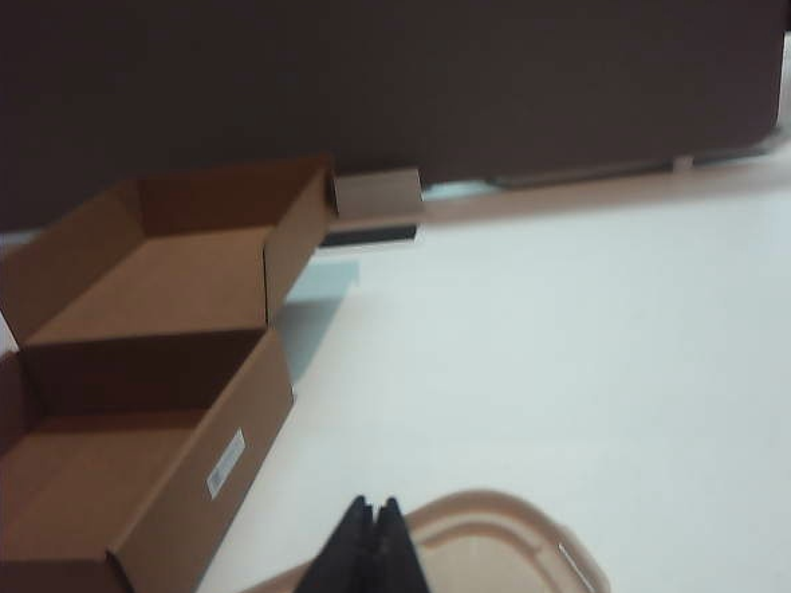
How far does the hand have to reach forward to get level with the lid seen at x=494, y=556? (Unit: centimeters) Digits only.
11.7
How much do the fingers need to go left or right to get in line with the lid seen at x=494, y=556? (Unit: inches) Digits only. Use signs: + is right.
1.4
